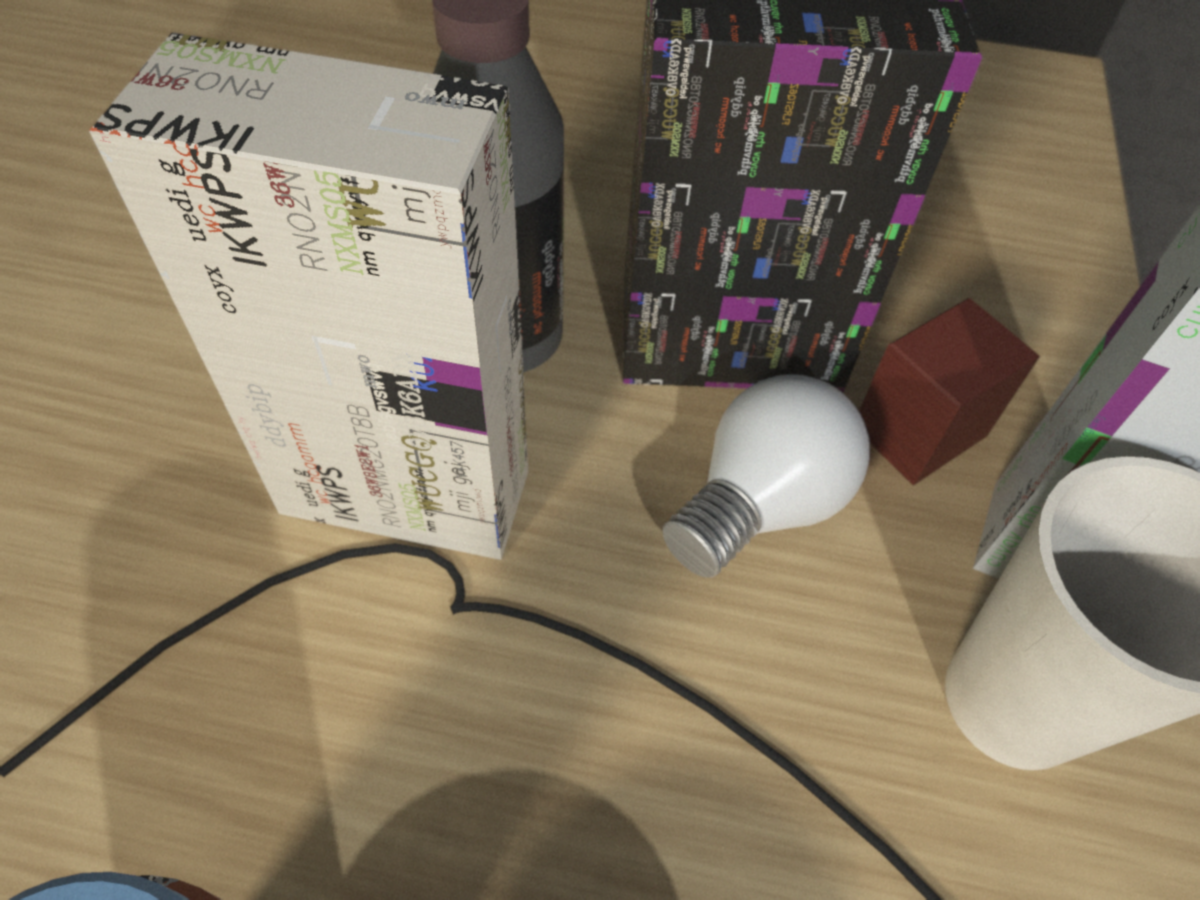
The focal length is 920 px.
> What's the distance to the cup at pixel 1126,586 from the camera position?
29.2 cm
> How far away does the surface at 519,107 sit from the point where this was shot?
30.3 cm
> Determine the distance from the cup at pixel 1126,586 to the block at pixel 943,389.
8.8 cm
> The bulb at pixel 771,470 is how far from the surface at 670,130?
11.8 cm
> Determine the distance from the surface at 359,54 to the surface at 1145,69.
199.8 cm
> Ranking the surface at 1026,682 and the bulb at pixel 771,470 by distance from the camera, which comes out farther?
the bulb at pixel 771,470
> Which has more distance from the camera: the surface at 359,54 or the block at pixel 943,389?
the surface at 359,54
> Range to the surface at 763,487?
32.1 cm
